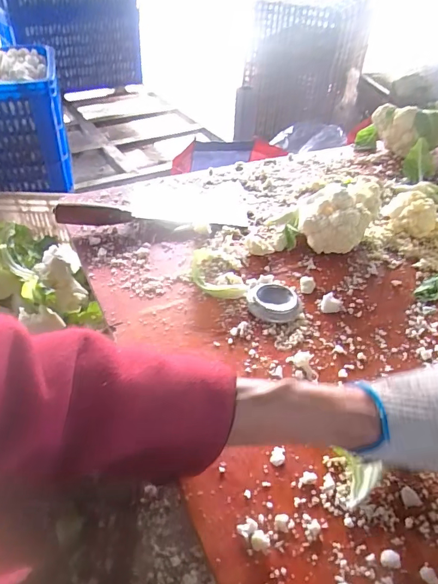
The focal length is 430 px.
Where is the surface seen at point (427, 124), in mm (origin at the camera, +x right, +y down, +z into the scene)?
(359, -288, 738)

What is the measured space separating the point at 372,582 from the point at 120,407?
20.5 cm

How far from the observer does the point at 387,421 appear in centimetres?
27.6

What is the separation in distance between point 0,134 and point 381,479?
3.272 feet

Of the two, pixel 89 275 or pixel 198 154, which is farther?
pixel 198 154

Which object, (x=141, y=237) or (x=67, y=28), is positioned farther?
(x=67, y=28)

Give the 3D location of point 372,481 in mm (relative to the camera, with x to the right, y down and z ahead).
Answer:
(118, 145, 329)

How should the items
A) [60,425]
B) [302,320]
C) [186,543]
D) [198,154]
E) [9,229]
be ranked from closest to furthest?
1. [60,425]
2. [302,320]
3. [186,543]
4. [9,229]
5. [198,154]

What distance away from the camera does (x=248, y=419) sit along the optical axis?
291 mm

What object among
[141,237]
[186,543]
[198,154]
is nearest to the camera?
[141,237]

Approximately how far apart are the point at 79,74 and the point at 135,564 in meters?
1.722

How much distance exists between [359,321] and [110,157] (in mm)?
1103

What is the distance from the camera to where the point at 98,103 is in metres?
1.720

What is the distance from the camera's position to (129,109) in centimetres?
170.1

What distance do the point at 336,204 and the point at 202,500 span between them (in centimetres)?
38.0

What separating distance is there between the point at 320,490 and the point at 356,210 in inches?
13.02

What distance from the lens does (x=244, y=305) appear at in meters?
0.474

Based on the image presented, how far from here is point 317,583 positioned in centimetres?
28.5

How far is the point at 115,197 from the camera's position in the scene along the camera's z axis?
2.156ft

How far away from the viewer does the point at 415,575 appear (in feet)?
0.954

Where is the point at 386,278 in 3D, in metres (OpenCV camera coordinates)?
(0.207, -0.017, 0.531)

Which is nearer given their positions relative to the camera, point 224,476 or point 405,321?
point 224,476

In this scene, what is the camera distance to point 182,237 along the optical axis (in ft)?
1.892
